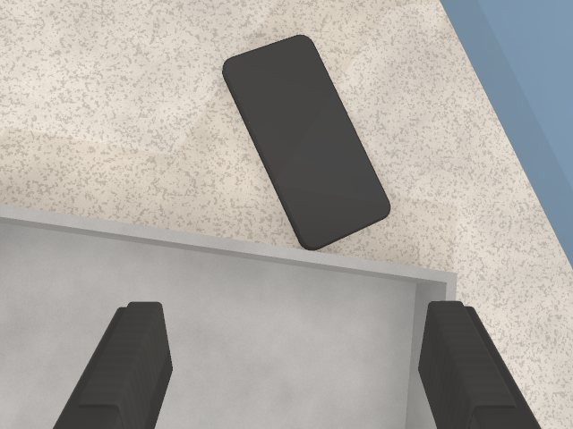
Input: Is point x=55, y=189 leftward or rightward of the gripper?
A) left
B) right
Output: A
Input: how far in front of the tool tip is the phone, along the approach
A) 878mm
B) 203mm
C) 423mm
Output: B
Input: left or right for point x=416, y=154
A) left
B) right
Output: B
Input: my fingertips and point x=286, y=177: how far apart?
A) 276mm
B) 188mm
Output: B
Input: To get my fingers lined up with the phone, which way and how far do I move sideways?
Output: Right: 8mm
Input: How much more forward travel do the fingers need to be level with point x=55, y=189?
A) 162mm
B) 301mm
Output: A
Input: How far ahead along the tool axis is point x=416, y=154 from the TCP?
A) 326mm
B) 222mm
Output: B
